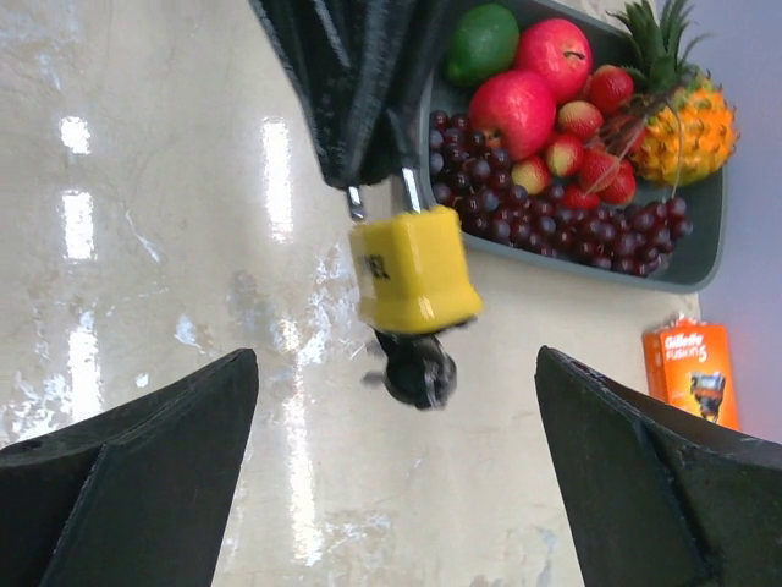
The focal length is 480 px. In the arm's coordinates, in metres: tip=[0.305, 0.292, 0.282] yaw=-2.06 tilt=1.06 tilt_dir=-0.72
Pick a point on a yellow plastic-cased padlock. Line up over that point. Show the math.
Yellow plastic-cased padlock: at (417, 290)
Where the gripper would land: (385, 359)
Gap right in the picture ≈ 0.002 m
Gap up in the picture ≈ 0.019 m
Picture right, in the arm's axes = (cos(yaw), sin(yaw)) = (cos(-2.06), sin(-2.06)) = (-0.470, -0.883)
Picture up, in the arm's axes = (-sin(yaw), cos(yaw)) = (0.883, -0.470)
Move = gap right × picture right + gap up × picture up = 0.002 × (-0.470, -0.883) + 0.019 × (0.883, -0.470) = (0.016, -0.011) m
Target = tip + move = (0.305, 0.292) + (0.016, -0.011) = (0.321, 0.281) m
Distance to move = √(0.016² + (-0.011)²) = 0.019 m
Lined up to begin with (within 0.02 m)? 0.019 < 0.02, so yes
